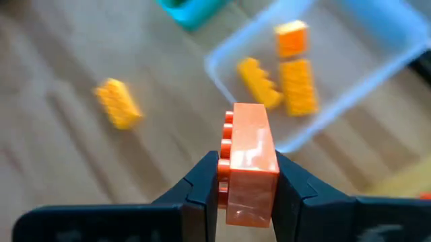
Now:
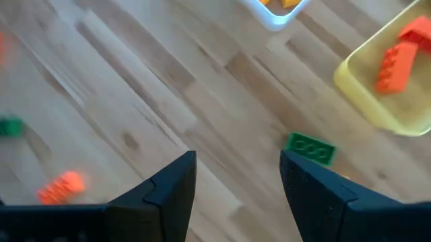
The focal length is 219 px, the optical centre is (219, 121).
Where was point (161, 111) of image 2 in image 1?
hidden
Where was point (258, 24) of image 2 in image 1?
hidden
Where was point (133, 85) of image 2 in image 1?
[98, 178]
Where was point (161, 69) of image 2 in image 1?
[133, 164]
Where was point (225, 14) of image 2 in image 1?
[215, 108]
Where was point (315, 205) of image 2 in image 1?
on the gripper
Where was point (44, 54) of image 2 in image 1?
[8, 124]
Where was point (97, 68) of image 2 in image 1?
[62, 150]
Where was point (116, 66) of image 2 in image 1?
[83, 152]
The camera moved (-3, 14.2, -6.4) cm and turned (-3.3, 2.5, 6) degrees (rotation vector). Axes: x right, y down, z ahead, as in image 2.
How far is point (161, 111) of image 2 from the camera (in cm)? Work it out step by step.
Same point in image 1: hidden, so can't triangulate
Depth by eye ≈ 36.1 cm
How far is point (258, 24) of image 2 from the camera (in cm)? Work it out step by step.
Same point in image 1: hidden, so can't triangulate
Depth by eye ≈ 34.8 cm
